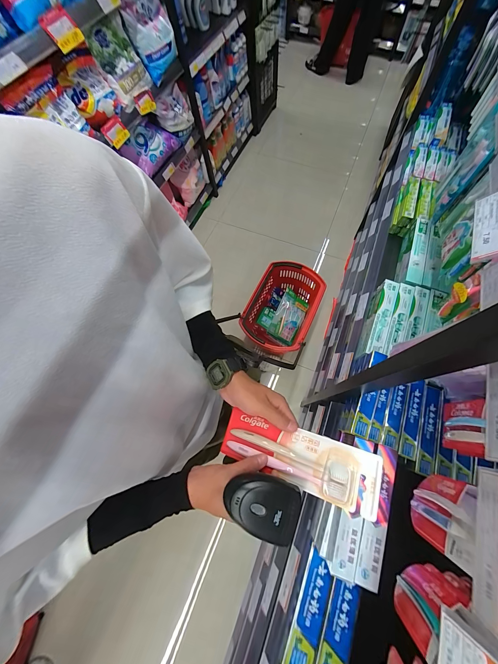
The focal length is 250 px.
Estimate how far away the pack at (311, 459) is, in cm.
35.6
